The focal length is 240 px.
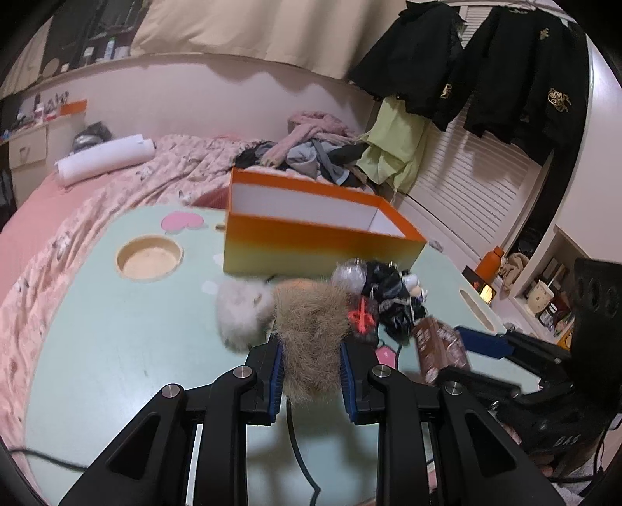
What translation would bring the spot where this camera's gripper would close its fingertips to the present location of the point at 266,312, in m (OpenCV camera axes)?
(-0.032, 0.002, 0.039)

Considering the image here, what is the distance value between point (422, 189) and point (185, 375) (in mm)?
1095

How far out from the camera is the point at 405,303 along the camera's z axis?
0.202 meters

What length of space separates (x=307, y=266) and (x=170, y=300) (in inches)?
5.28

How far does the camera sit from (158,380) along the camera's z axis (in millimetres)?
118

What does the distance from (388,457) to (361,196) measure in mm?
343

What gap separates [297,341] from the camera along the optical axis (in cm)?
9.7

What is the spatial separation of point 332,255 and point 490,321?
26.5 cm

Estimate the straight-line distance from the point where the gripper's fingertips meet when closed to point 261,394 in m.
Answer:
0.065

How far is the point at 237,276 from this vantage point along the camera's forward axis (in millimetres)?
225

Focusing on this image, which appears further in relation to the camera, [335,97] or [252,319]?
[335,97]

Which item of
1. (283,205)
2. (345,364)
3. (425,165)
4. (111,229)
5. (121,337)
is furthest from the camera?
(425,165)

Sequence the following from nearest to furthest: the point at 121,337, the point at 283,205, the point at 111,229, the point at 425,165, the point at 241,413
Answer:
the point at 241,413 < the point at 121,337 < the point at 111,229 < the point at 283,205 < the point at 425,165

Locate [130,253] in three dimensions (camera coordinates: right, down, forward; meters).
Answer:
(-0.187, -0.009, 0.198)

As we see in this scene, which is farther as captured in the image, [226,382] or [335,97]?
[335,97]

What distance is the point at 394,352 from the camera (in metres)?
0.191

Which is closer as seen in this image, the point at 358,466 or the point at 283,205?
the point at 358,466

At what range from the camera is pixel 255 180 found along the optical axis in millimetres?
287

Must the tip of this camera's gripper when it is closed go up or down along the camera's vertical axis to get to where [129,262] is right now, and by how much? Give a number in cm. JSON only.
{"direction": "up", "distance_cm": 3.4}

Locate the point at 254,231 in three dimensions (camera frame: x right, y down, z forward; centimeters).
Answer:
(-4.9, -2.6, 20.3)

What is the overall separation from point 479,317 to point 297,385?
0.998ft

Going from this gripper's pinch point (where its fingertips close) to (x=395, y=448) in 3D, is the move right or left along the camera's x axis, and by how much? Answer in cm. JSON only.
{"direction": "right", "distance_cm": 2.1}

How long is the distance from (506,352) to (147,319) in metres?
0.257

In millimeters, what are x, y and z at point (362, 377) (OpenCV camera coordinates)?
(18, 40, 76)

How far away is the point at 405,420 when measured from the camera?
0.051m

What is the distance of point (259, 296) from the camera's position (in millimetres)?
173

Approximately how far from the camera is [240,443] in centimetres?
4.7
